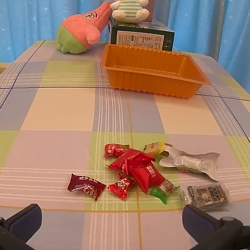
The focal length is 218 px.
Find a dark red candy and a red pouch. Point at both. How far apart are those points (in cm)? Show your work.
Dark red candy: at (85, 186), depth ≈ 30.4 cm
Red pouch: at (141, 169), depth ≈ 31.3 cm
Difference across the image ≈ 8.3 cm
Depth difference = 31.3 - 30.4 = 0.9 cm
Distance = sqrt(difference across the image^2 + depth difference^2) = sqrt(8.3^2 + 0.9^2) = 8.3 cm
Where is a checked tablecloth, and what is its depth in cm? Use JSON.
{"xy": [59, 114], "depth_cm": 44.5}
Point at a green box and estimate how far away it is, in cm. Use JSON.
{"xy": [143, 37], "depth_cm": 60.3}
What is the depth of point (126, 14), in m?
0.570
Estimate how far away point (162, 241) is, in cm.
27.0
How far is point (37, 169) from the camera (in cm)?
33.8
